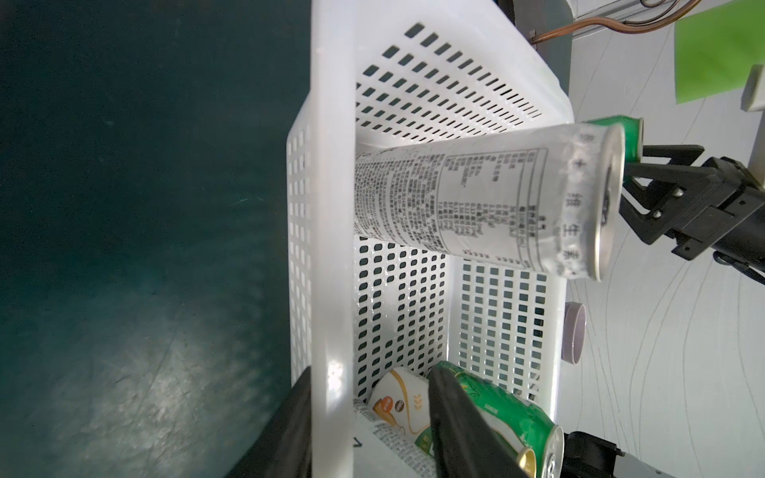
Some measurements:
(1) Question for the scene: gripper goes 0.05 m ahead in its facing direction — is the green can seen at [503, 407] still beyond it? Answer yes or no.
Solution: yes
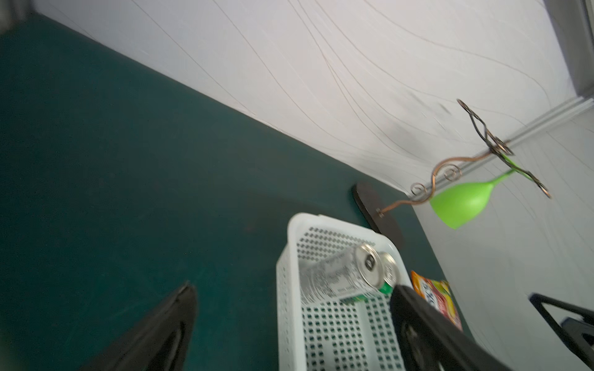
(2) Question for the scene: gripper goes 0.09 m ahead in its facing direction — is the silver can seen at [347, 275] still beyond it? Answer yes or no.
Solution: yes
